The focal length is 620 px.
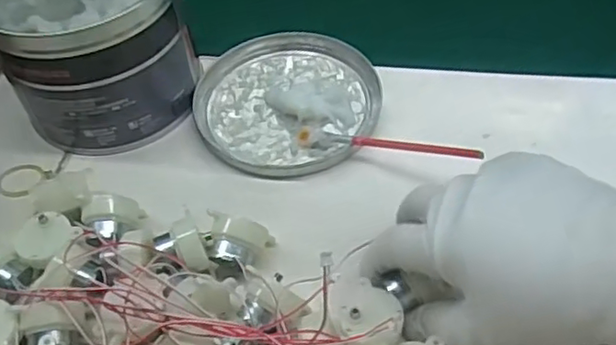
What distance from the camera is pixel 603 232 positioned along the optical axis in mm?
250

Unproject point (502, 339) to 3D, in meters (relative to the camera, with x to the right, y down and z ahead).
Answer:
(0.087, 0.075, 0.279)

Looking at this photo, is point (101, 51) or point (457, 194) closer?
point (457, 194)

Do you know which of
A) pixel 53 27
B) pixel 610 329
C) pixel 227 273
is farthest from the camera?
pixel 53 27

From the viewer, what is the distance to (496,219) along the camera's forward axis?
27.6cm

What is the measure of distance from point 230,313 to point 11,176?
0.625ft

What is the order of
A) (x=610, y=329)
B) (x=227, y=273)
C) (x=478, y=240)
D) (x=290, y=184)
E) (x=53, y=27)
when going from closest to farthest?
(x=610, y=329), (x=478, y=240), (x=227, y=273), (x=290, y=184), (x=53, y=27)

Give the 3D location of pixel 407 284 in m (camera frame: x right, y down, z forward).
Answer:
(0.052, 0.059, 0.325)

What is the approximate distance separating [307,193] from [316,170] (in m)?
0.017

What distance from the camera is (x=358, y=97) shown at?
0.443 m

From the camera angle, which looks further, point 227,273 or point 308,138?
point 308,138

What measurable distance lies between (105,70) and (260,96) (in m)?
0.109

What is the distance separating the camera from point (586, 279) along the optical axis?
0.250m

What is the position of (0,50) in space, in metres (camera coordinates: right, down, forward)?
(-0.184, -0.073, 0.372)

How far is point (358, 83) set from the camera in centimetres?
45.0

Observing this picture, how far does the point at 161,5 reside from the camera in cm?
39.2

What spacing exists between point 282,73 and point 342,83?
4.7 centimetres

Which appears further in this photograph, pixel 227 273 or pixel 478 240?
pixel 227 273

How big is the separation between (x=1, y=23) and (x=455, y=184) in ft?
1.078

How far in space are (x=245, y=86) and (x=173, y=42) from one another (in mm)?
68

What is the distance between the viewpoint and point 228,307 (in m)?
0.337

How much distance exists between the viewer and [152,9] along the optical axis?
39.1cm

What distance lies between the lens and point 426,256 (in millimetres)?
291
